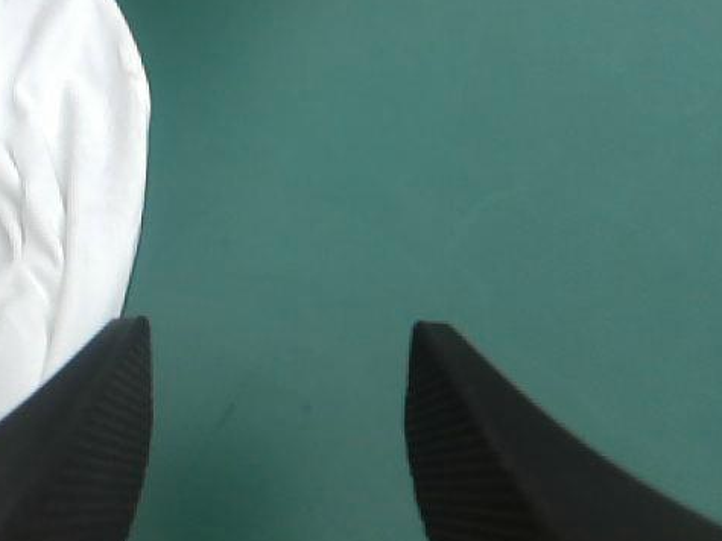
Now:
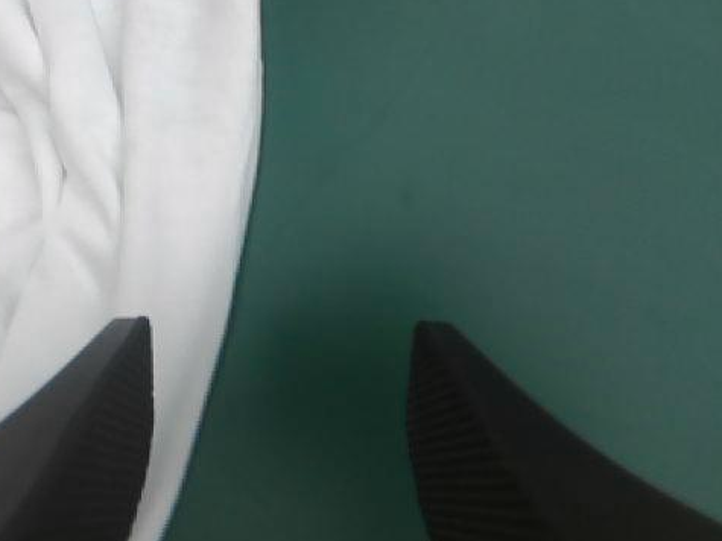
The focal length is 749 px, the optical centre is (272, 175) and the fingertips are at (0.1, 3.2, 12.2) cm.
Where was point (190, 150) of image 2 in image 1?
[105, 225]
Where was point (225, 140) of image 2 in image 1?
[125, 220]
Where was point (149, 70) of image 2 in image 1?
[83, 182]
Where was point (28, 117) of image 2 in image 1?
[5, 210]
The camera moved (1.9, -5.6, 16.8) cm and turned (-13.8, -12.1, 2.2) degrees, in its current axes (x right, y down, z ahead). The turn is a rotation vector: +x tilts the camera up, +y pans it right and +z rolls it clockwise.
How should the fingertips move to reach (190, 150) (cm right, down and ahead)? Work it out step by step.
In image 1: (105, 225)
Lens distortion: small
Without the rotation = (105, 225) rotated by (13.8, 12.1, -2.2) degrees = (264, 47)
Disparity in y = 47 - 150 = -103 px
Pixels from centre = 47 - 175 = -128 px
Depth = (focal length * move down - pixels from centre * move ahead) / disparity = (749 * (-5.6) - (-128) * 16.8) / (-103) = (-4194.4 - (-2150.4)) / (-103) = -2044 / (-103) = 19.8 cm
Right of the camera = (x - centre x) * depth / focal length = (190 - 272) * 19.8 / 749 = -2.2 cm
Down from the camera = (y - centre y) * depth / focal length = (150 - 175) * 19.8 / 749 = -0.7 cm
Offset = (right, down, depth) - fingertips = (-2.2, -0.7, 19.8) - (0.1, 3.2, 12.2) = (-2.3, -3.9, 7.6) cm
Is that point where the fingertips would close? no
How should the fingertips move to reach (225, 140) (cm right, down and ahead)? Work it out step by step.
In image 1: (125, 220)
Lens distortion: small
Without the rotation = (125, 220) rotated by (13.8, 12.1, -2.2) degrees = (283, 41)
Disparity in y = 41 - 140 = -99 px
Pixels from centre = 41 - 175 = -134 px
Depth = (focal length * move down - pixels from centre * move ahead) / disparity = (749 * (-5.6) - (-134) * 16.8) / (-99) = (-4194.4 - (-2251.2)) / (-99) = -1943.2 / (-99) = 19.6 cm
Right of the camera = (x - centre x) * depth / focal length = (225 - 272) * 19.6 / 749 = -1.2 cm
Down from the camera = (y - centre y) * depth / focal length = (140 - 175) * 19.6 / 749 = -0.9 cm
Offset = (right, down, depth) - fingertips = (-1.2, -0.9, 19.6) - (0.1, 3.2, 12.2) = (-1.3, -4.1, 7.4) cm
Is that point where the fingertips would close? no
